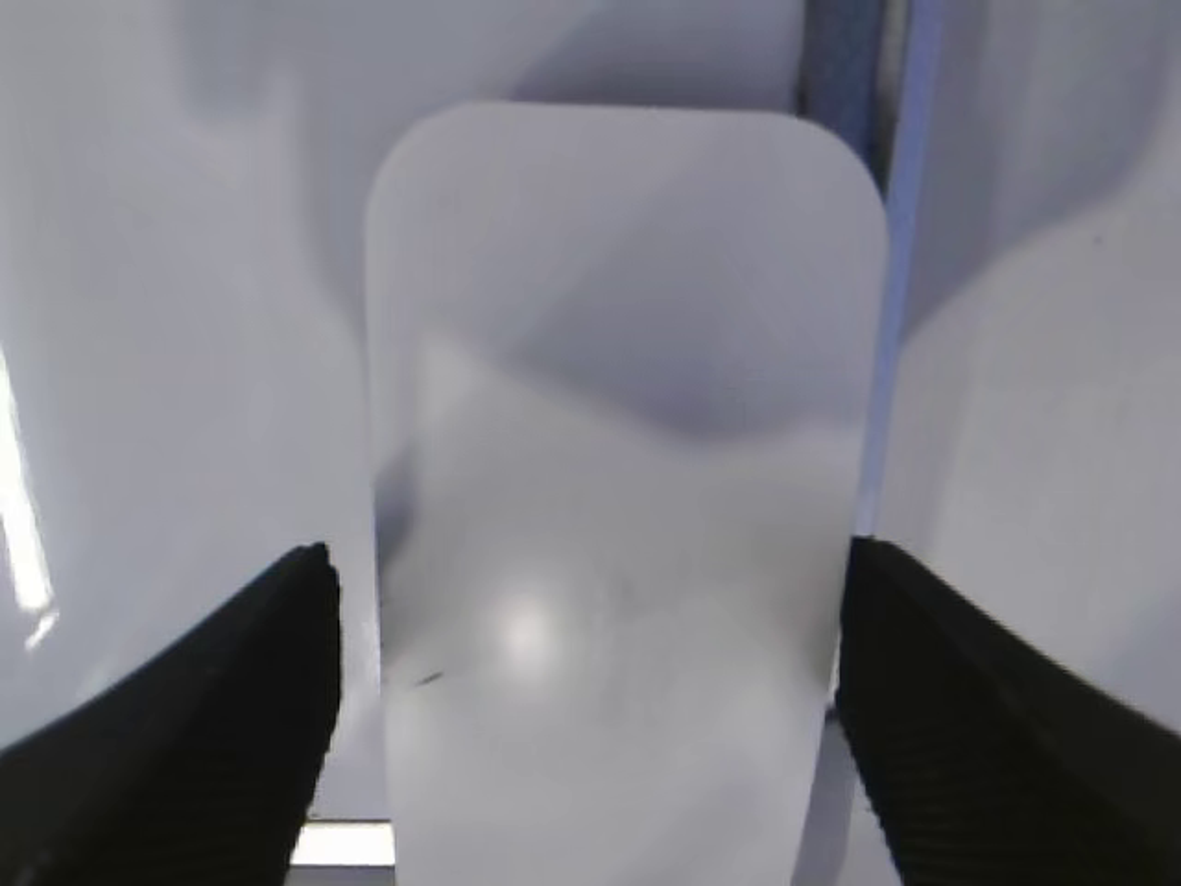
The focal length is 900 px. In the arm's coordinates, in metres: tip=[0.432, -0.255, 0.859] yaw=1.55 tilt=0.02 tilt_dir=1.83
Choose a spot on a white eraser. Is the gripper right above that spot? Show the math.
White eraser: at (620, 427)
Spot straight below the gripper: (586, 599)
Gap right in the picture ~ 0.003 m
Gap up in the picture ~ 0.025 m
Picture right, in the arm's axes = (cos(yaw), sin(yaw)) = (cos(1.55), sin(1.55)) = (0.021, 1.000)
Picture up, in the arm's axes = (-sin(yaw), cos(yaw)) = (-1.000, 0.021)
Move = gap right * picture right + gap up * picture up = 0.003 * (0.021, 1.000) + 0.025 * (-1.000, 0.021) = (-0.025, 0.004) m
Goal = tip + move = (0.432, -0.255) + (-0.025, 0.004) = (0.407, -0.251) m
Length of the move = sqrt((-0.025)**2 + 0.004**2) = 0.025 m
Lined up (within 0.02 m)? 0.025 >= 0.02, so no
